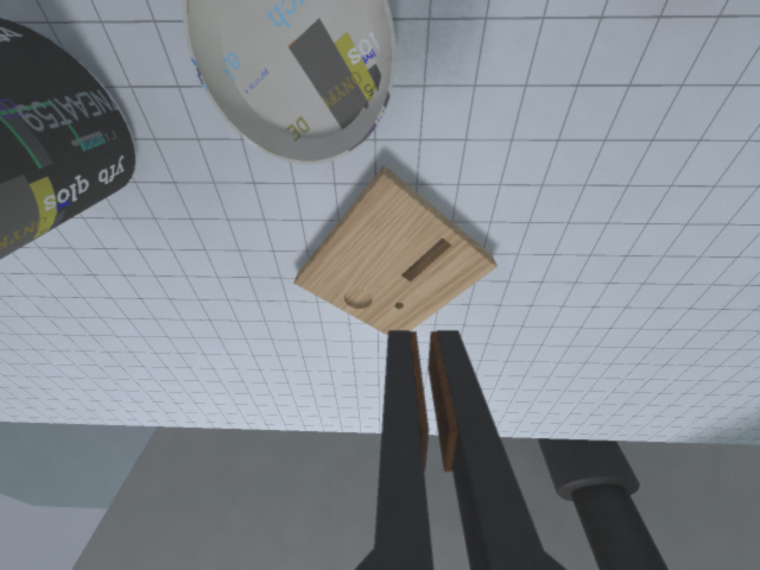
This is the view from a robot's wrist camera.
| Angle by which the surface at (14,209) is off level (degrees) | 90 |
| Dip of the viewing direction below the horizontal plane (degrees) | 50 |
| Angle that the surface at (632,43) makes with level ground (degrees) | 0 |
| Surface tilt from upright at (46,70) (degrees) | 0 |
